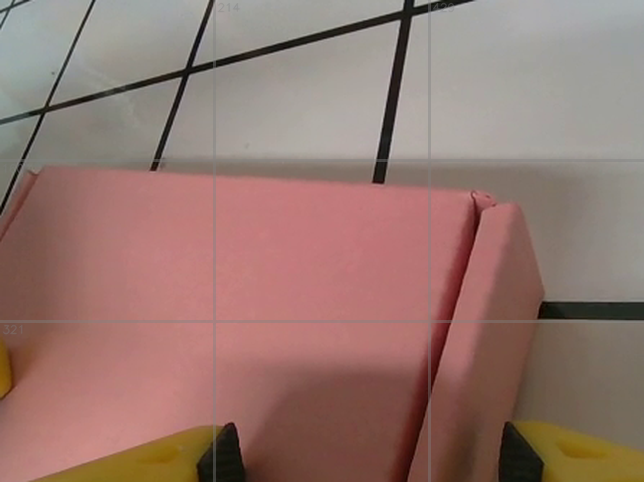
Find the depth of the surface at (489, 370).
98 mm
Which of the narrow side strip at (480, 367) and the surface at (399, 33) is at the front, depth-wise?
The narrow side strip at (480, 367)
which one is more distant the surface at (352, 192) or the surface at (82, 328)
The surface at (82, 328)
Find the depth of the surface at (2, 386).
134 mm
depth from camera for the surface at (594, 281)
119 mm
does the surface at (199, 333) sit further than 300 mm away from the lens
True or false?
False
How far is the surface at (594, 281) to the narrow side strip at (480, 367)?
43 mm
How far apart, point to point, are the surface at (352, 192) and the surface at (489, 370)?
43 mm
